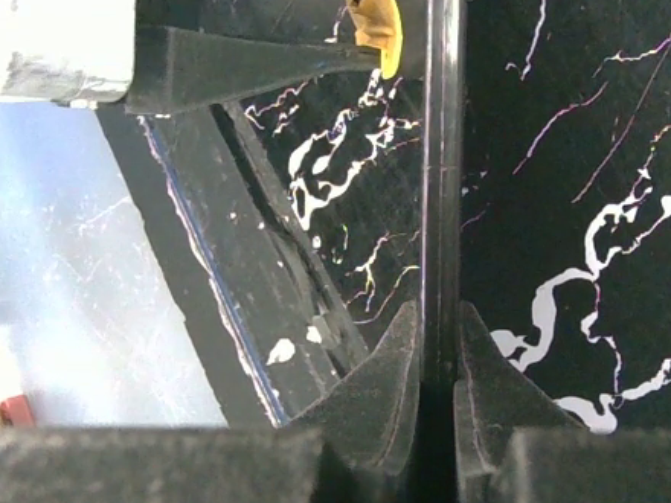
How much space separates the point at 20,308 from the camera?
734mm

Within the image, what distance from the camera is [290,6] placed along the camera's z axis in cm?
36.1

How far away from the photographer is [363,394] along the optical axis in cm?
9.2

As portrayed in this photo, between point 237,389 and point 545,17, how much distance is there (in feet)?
1.006

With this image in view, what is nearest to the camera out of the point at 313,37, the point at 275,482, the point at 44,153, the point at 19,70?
the point at 275,482

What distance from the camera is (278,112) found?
0.382m

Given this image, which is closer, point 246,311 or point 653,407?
point 653,407

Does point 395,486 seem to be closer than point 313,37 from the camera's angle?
Yes

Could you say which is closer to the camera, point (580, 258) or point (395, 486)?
point (395, 486)

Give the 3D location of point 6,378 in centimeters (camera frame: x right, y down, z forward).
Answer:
(-35.3, 13.9, 79.4)

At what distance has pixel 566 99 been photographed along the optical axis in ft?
0.806

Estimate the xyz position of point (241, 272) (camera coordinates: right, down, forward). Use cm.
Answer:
(-5.6, 1.3, 43.0)

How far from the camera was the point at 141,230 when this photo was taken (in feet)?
1.706

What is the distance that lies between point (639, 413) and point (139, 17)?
0.708 ft

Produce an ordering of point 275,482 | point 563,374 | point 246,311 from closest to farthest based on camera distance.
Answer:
point 275,482 → point 563,374 → point 246,311

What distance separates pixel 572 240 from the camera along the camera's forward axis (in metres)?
0.252

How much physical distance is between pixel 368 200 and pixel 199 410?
0.768 ft

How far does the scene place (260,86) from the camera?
8.23 inches

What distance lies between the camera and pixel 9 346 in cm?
77.0

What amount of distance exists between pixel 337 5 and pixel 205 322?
0.770 ft

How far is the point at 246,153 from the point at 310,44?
19.3 cm

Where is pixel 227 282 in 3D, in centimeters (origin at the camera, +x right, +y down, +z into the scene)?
(-6.6, 2.0, 44.3)

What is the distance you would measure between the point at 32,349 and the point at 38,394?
0.046 metres
